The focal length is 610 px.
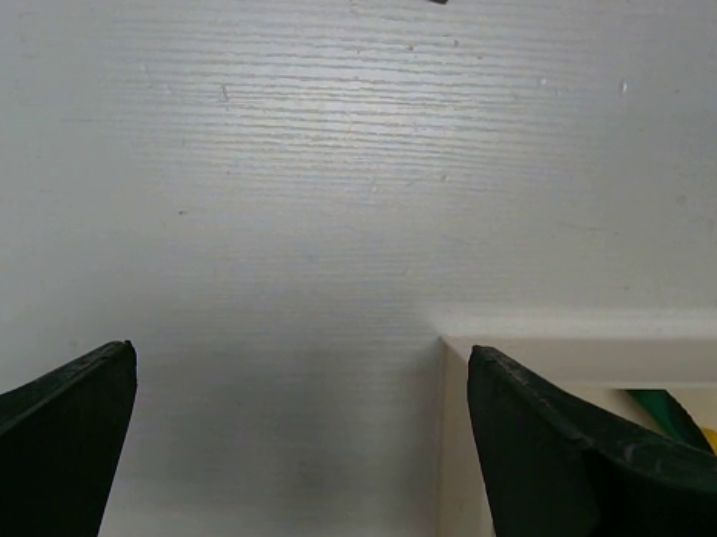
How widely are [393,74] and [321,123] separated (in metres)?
0.036

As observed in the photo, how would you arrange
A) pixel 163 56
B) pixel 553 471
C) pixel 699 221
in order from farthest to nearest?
1. pixel 699 221
2. pixel 163 56
3. pixel 553 471

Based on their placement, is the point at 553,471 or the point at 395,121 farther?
the point at 395,121

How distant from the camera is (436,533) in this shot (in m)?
0.276

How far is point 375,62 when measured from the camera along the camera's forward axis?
25.3 centimetres

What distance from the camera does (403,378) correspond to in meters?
0.267

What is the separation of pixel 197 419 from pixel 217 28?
0.546 ft

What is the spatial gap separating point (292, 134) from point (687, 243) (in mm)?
178

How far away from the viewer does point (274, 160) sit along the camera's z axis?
25.3 centimetres

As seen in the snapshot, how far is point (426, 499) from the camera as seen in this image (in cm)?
27.4

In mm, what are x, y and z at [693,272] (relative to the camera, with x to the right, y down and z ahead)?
(147, 2, 274)

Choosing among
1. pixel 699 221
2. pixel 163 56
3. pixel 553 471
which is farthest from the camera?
pixel 699 221

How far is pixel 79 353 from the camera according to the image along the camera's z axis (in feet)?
0.833

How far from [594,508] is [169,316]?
0.209 metres

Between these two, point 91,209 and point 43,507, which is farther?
point 91,209

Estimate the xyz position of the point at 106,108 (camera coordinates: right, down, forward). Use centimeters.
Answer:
(-10.4, -6.7, 24.5)

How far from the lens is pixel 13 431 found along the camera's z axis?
8.9cm

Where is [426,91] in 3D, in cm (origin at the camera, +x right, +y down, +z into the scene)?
(2.8, -7.4, 25.6)

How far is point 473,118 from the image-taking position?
0.259 m

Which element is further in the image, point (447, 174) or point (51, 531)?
point (447, 174)

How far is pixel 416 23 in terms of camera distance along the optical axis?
0.830 ft

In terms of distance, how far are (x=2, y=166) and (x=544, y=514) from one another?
0.806 ft

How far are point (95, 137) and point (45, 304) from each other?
7.5 centimetres
